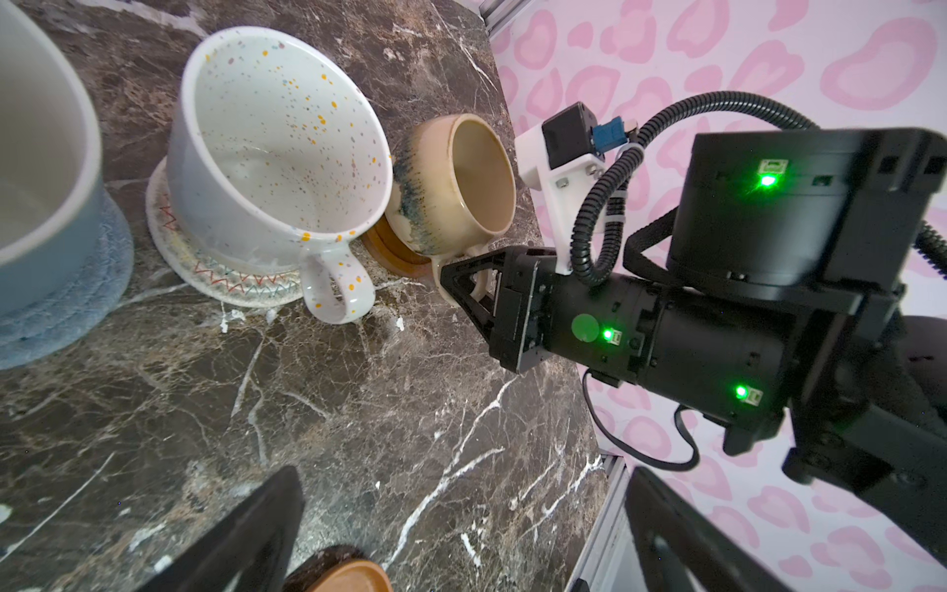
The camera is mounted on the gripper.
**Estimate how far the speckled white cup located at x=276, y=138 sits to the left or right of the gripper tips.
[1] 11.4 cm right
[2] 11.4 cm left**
2

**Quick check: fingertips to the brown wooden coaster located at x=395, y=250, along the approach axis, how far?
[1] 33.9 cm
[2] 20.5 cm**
2

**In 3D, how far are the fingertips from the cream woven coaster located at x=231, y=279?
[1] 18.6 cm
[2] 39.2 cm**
1

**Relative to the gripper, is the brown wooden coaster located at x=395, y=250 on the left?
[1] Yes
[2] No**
1

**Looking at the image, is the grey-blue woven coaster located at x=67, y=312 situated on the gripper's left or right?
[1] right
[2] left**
2

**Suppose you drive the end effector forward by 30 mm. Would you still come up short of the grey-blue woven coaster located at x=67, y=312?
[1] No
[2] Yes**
2

